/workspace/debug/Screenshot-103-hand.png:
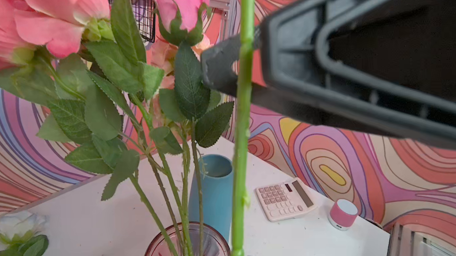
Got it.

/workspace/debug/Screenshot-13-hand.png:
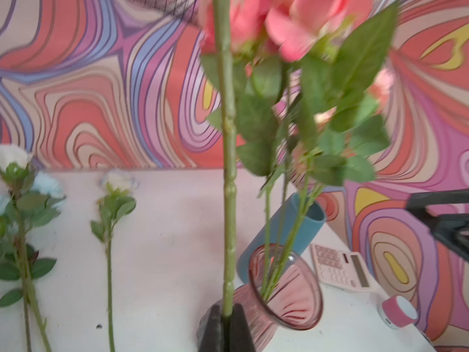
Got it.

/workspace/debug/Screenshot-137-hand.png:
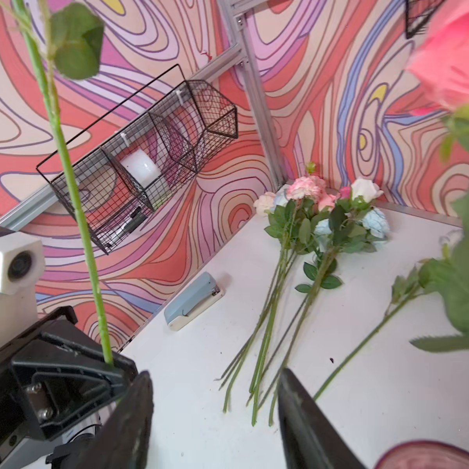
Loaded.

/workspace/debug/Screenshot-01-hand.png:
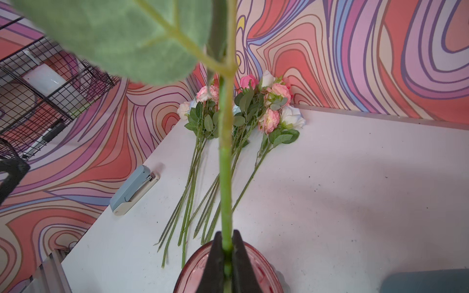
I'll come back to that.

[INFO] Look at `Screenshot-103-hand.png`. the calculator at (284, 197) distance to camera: 25.4 in
